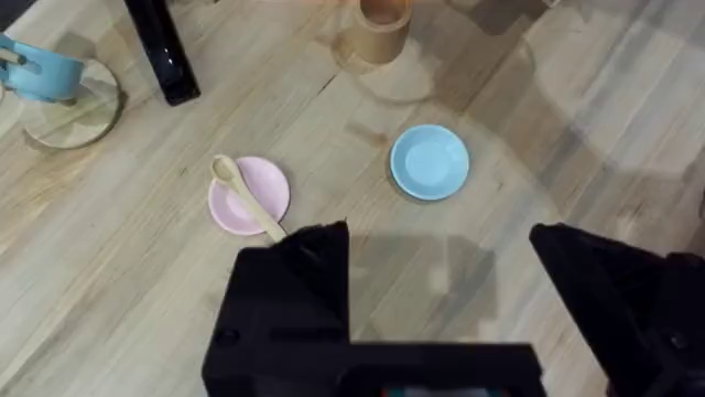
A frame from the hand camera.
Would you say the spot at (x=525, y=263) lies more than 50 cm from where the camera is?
no
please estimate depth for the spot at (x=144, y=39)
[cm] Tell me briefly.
38.8 cm or so.
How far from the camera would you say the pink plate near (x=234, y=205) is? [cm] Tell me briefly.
40.0 cm.
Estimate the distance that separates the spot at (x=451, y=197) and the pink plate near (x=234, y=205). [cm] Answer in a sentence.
My estimate is 21.9 cm.
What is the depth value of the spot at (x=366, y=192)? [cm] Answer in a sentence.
The camera is 41.0 cm from the spot at (x=366, y=192).
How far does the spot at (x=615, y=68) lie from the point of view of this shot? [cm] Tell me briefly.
Maybe 44.1 cm.
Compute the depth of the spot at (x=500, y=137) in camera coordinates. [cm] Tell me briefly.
42.3 cm, roughly.
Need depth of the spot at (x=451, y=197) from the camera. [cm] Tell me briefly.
About 41.0 cm.
